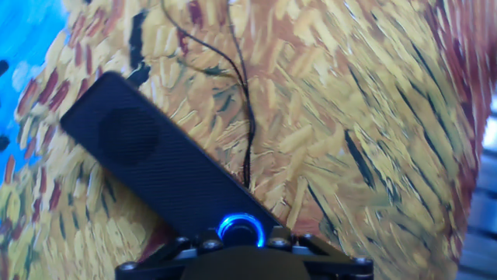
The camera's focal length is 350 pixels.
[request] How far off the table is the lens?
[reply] about 326 millimetres
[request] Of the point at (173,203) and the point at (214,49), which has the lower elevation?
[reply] the point at (214,49)
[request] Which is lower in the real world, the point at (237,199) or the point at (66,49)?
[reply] the point at (66,49)
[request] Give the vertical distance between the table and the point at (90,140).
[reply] about 54 millimetres
